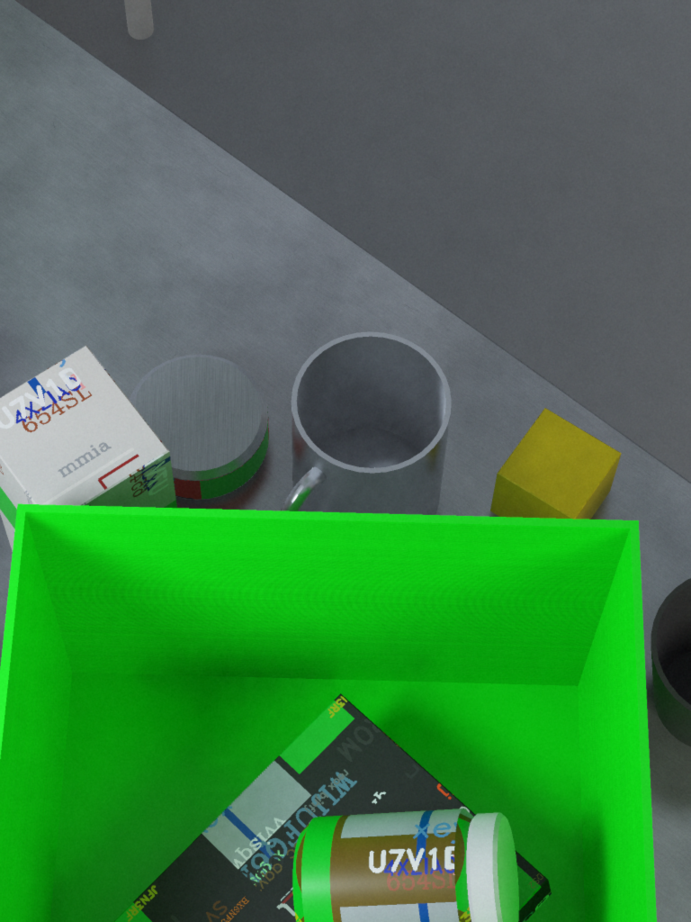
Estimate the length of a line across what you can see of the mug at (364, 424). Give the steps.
True size ≈ 8.6 cm
Endpoints: (291, 418), (447, 432)
Size in the image = √((447 - 291)² + (432 - 418)²) = 157 px
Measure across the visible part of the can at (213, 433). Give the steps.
True size ≈ 8.7 cm
Endpoints: (177, 357), (239, 487)
Size in the image = √((239 - 177)² + (487 - 357)²) = 144 px
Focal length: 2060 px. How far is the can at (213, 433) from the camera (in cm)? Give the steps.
Depth = focal length · true size / size in the image = 2060 · 8.7 / 144 = 124.5 cm
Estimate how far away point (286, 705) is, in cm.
117.8
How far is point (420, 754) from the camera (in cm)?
116.6
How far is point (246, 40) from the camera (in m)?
2.22
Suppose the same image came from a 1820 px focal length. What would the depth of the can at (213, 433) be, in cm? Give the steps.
Depth = focal length · true size / size in the image = 1820 · 8.7 / 144 = 110.0 cm
